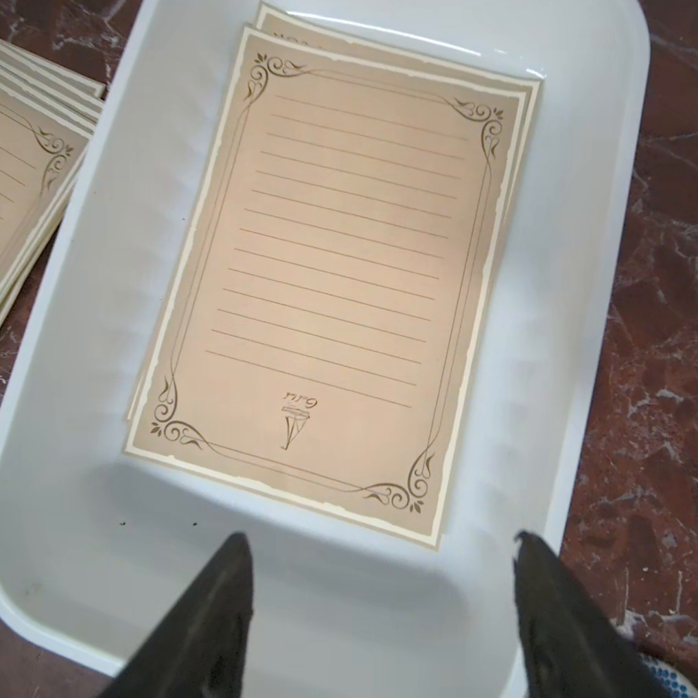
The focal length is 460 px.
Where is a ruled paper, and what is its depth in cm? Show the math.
Position in the image: (301, 393)
Opposite edges: (280, 496), (378, 63)
Size in the image = sqrt((378 - 280)^2 + (496 - 63)^2) = 444 px
Actual size ≈ 25.2 cm
Depth = focal length * actual size / size in the image = 460 * 25.2 / 444 = 26.1 cm
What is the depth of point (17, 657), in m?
0.26
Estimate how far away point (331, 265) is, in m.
0.28
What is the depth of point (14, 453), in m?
0.22
